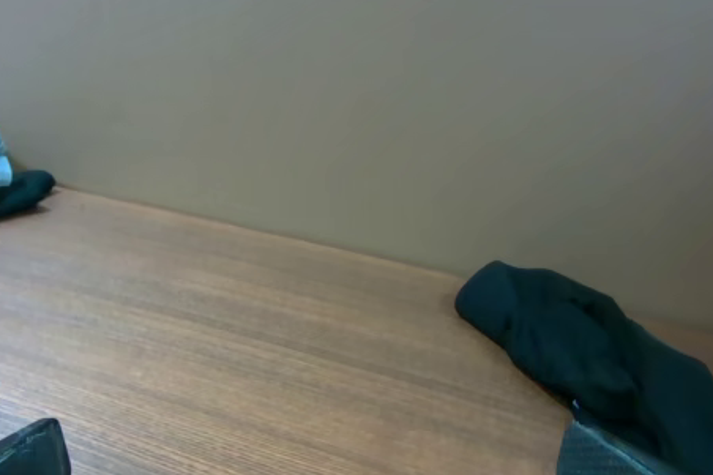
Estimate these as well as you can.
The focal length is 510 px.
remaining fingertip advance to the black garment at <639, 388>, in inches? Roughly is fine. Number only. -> 9
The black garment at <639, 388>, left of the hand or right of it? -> right
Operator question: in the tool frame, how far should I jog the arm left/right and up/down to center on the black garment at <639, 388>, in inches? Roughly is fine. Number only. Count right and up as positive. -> 9, -6
